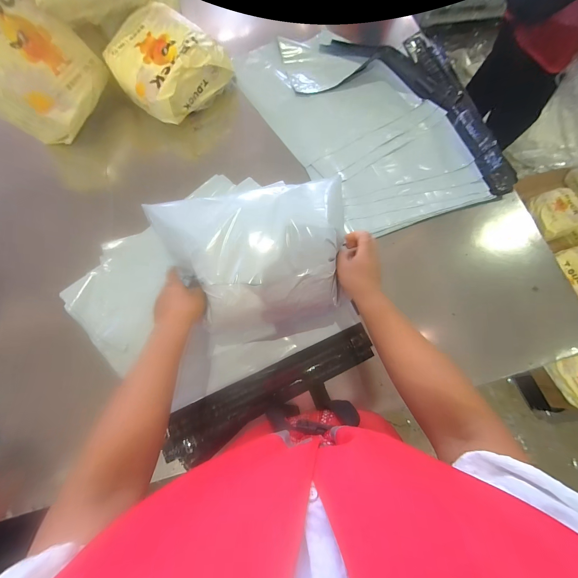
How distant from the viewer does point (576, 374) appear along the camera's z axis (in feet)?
3.887

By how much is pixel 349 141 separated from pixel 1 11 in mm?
772

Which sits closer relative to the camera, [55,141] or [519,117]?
[55,141]

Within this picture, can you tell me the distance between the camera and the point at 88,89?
0.643 m

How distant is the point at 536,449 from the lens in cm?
132.8

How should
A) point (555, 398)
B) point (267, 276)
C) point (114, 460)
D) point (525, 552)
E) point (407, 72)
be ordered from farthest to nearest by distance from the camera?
point (555, 398) → point (407, 72) → point (267, 276) → point (114, 460) → point (525, 552)

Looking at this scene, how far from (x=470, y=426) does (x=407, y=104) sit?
30.81 inches

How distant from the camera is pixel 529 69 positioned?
3.728ft

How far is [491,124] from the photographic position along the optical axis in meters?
1.351

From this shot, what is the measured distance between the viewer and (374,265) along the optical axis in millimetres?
445

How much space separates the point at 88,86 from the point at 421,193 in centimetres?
86.1

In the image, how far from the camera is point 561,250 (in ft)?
4.885

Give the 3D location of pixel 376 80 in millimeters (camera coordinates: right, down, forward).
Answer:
(241, -573, 721)

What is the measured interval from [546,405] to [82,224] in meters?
2.136

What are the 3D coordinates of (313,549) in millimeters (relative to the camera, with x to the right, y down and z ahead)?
(15, 161, 161)

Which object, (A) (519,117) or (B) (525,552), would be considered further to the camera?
(A) (519,117)

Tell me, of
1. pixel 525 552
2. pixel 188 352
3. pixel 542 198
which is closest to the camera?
pixel 525 552

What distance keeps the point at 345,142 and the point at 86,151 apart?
734 mm

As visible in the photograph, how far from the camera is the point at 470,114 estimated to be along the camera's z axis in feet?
2.138

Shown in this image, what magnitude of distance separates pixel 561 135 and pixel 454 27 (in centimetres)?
127.7

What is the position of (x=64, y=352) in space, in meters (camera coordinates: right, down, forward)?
(-0.615, 0.173, 0.720)

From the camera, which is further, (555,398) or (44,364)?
(555,398)

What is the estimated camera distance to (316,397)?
50.9cm
